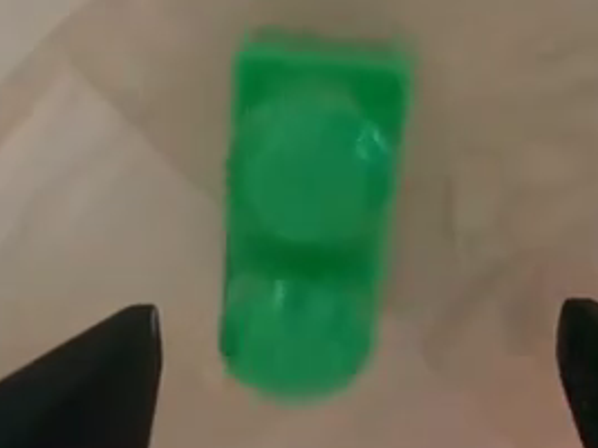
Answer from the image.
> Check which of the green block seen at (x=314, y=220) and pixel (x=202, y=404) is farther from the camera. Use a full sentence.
Of the green block seen at (x=314, y=220) and pixel (x=202, y=404), the more distant from the viewpoint is pixel (x=202, y=404).
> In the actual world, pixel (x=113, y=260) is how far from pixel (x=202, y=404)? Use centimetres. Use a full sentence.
The estimated distance from pixel (x=202, y=404) to pixel (x=113, y=260) is 4.3 cm.
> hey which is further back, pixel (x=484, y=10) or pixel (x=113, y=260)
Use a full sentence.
Seen from the camera, of pixel (x=484, y=10) and pixel (x=113, y=260) the further one is pixel (x=113, y=260).
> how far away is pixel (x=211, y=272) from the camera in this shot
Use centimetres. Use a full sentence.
The camera sees pixel (x=211, y=272) at a depth of 15.9 cm.
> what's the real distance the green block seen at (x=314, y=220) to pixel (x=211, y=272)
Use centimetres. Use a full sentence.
Between the green block seen at (x=314, y=220) and pixel (x=211, y=272), the distance is 5.3 cm.
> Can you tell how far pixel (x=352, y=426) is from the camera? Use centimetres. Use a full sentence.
The camera's distance to pixel (x=352, y=426) comes out to 17.5 cm.
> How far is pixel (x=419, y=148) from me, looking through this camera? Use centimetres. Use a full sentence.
The distance from the camera to pixel (x=419, y=148) is 14.3 cm.
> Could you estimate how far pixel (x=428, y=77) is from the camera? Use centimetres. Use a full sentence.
From the lens, pixel (x=428, y=77) is about 13.7 cm away.
